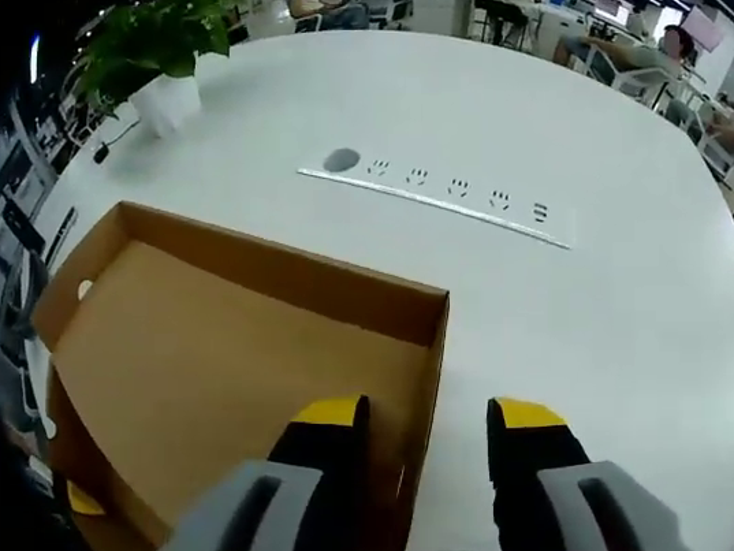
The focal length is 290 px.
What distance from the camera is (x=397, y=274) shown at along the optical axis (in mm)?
222

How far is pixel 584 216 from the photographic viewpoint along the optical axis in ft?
0.75

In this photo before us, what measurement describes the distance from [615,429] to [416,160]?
31.4cm

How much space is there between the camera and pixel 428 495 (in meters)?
0.14

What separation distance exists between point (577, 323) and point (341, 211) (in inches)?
8.89

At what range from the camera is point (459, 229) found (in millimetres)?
235

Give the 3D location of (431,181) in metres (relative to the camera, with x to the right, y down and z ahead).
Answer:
(0.061, -0.092, 0.265)

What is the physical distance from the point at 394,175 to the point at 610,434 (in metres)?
0.30

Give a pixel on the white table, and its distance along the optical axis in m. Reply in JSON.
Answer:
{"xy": [532, 115], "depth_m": 0.319}

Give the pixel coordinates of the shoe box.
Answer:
[190,361]

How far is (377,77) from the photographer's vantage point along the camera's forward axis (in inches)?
15.71

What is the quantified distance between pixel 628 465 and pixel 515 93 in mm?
513

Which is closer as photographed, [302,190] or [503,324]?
[503,324]

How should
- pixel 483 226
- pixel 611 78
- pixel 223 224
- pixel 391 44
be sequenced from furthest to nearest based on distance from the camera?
pixel 611 78 → pixel 391 44 → pixel 223 224 → pixel 483 226

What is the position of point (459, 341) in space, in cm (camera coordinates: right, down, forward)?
(6.4, 4.7, 19.1)

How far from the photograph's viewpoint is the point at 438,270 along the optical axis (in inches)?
8.63

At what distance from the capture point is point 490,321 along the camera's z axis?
0.19 metres

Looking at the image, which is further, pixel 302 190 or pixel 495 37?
pixel 495 37

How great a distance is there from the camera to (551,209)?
0.772 ft
